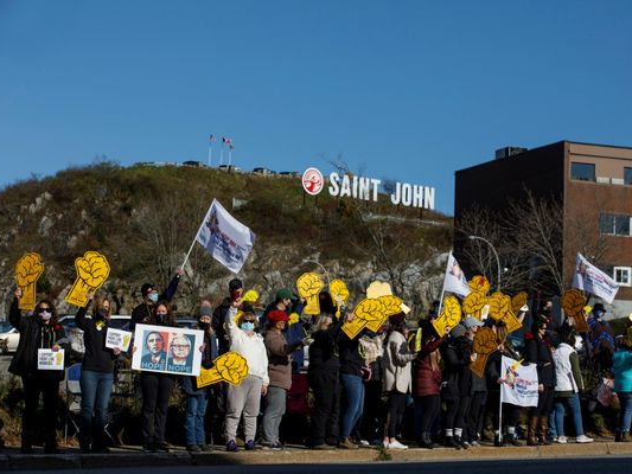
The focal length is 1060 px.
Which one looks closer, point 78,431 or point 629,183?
point 78,431

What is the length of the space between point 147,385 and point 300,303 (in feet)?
15.2

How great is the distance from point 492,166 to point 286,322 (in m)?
62.6

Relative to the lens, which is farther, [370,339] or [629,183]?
[629,183]

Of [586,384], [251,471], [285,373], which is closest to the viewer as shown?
[251,471]

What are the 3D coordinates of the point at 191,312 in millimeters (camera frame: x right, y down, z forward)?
(-6993, 4230, 59498)

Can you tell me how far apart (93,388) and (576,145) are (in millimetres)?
59408

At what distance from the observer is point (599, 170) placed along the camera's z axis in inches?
2728

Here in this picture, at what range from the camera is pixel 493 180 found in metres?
75.7

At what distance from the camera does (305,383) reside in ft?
52.8

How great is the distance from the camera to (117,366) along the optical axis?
16323mm

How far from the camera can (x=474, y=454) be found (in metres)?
16.0

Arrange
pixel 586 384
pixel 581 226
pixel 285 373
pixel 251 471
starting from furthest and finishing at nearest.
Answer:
1. pixel 581 226
2. pixel 586 384
3. pixel 285 373
4. pixel 251 471

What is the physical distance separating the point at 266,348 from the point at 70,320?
15.1m

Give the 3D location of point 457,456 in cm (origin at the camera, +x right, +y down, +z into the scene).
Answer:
(211, 328, 1578)

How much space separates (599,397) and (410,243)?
50256 mm

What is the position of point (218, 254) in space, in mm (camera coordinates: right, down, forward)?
(-1756, 311, 19125)

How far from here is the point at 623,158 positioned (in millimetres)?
69832

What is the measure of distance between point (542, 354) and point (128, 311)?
5058 centimetres

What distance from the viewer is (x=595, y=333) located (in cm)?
2114

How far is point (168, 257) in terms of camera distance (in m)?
62.3

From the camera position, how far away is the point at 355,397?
50.1 feet

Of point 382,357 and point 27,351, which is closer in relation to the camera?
point 27,351
